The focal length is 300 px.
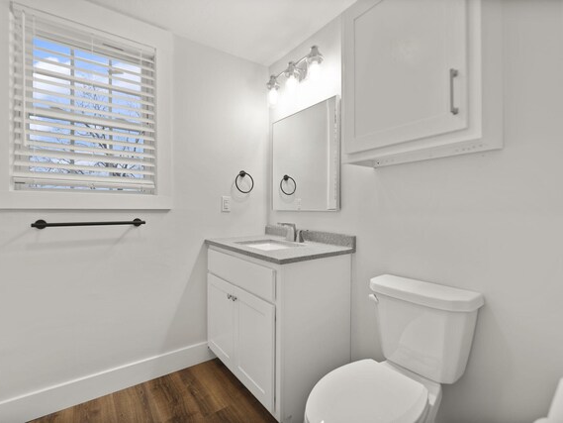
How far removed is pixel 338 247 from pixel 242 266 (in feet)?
1.85

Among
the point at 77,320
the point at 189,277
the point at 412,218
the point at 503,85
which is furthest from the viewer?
the point at 189,277

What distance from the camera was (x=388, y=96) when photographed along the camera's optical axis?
123 cm

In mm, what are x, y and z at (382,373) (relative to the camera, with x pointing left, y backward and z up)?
(-405, -1202, -650)

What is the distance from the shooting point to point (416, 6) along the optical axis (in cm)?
112

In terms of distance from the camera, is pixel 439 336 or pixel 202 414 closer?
pixel 439 336

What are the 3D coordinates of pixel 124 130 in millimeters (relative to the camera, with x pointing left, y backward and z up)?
(977, -1934, 505)

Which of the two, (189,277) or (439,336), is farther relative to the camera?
(189,277)

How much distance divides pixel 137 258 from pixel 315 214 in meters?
1.15

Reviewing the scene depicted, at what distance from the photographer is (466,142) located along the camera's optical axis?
3.36 ft

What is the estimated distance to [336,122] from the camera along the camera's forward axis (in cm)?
180

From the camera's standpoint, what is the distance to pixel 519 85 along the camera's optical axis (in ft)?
3.49

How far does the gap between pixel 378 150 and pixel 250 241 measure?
1.13m

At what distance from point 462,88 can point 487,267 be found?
690mm

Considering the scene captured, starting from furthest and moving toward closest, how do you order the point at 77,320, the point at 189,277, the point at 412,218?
1. the point at 189,277
2. the point at 77,320
3. the point at 412,218

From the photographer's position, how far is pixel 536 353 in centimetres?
105

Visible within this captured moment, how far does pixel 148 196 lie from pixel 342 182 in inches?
47.1

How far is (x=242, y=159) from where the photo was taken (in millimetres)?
2329

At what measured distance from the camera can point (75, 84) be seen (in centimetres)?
177

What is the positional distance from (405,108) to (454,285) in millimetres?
768

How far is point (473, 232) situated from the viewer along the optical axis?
3.96 feet

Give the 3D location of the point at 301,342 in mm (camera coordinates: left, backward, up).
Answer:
(-98, -1488, -640)

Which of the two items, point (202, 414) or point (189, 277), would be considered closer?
point (202, 414)
